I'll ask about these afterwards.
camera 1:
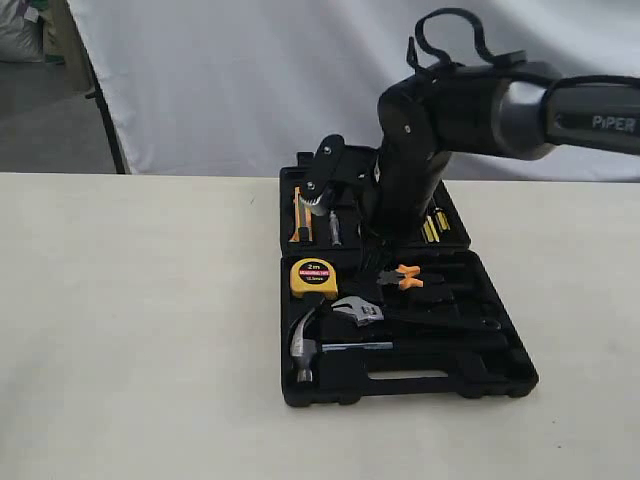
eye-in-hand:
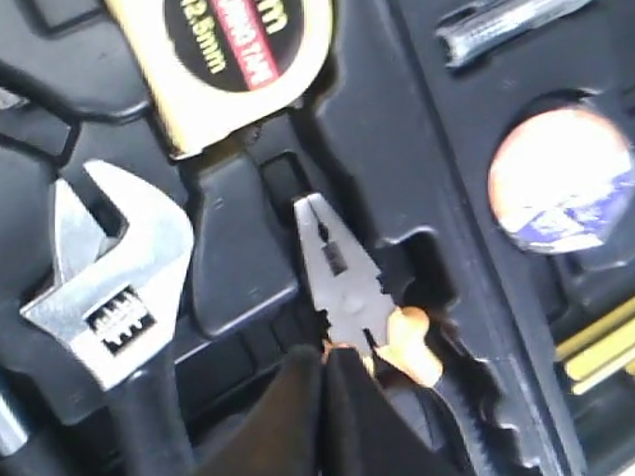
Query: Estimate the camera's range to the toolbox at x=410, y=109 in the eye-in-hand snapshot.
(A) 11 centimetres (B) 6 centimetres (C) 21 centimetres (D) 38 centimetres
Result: (C)
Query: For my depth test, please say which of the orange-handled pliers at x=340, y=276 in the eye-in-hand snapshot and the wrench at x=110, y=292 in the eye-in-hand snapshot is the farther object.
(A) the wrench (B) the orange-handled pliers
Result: (B)
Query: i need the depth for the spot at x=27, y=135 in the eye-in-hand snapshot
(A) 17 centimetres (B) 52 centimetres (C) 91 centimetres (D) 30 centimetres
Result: (A)
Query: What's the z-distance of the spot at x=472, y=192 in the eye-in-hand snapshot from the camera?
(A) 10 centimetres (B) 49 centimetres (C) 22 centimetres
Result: (C)
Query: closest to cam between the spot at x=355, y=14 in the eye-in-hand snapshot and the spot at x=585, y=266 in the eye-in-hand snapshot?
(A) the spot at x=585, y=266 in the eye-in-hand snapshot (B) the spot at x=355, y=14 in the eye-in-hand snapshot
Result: (B)
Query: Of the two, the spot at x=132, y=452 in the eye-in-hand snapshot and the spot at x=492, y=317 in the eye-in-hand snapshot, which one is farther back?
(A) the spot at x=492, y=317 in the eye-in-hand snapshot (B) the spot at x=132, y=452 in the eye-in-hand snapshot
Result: (A)
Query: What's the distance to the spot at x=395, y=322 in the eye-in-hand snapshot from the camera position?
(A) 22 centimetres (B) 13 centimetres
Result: (A)
